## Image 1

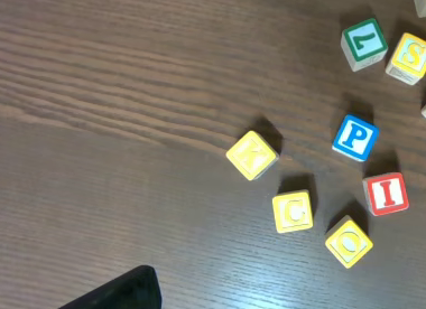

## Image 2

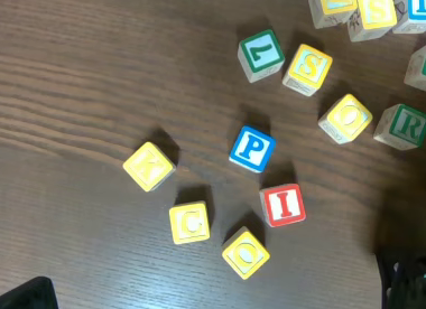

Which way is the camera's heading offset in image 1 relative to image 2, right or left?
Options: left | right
left
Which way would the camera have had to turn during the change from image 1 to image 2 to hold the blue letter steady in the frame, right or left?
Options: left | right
left
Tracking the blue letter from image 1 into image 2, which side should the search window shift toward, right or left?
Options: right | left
left
